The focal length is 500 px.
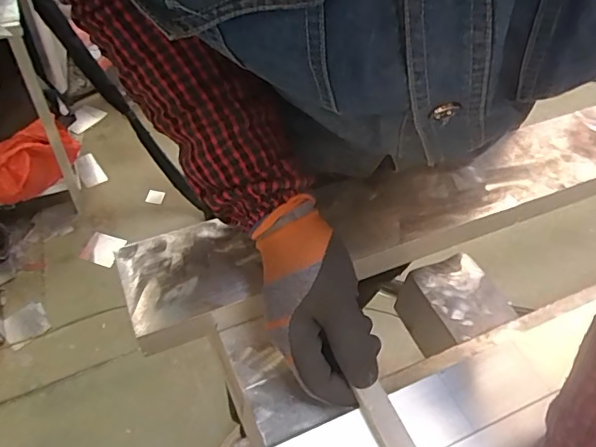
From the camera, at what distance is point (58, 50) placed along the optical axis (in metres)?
1.666

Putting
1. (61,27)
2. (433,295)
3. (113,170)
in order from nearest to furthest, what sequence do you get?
(433,295), (61,27), (113,170)

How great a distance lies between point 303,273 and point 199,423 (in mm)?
874

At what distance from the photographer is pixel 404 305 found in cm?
74.7

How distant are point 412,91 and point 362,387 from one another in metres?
0.227

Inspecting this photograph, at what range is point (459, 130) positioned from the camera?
0.308m

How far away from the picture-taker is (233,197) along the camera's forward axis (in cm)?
38.6

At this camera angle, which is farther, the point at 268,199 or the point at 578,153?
the point at 578,153

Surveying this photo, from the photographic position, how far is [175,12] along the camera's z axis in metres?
0.227

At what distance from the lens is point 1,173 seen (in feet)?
4.039

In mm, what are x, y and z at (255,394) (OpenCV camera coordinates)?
(-37, 148, 435)

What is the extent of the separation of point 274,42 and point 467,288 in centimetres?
54.5

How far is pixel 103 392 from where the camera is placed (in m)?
1.145

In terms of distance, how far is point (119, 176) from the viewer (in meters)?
1.555

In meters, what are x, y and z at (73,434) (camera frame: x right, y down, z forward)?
(-0.492, 0.461, 1.087)

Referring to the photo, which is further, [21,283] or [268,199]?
[21,283]

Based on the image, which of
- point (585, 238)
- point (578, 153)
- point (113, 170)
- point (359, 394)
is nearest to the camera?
point (359, 394)

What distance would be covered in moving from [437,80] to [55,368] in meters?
1.191

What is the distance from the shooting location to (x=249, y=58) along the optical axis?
279 millimetres

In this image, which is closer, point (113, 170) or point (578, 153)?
point (578, 153)

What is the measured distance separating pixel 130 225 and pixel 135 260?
105.7cm

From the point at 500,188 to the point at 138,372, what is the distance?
3.069 ft

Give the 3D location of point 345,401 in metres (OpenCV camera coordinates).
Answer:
(0.036, 0.136, 0.388)
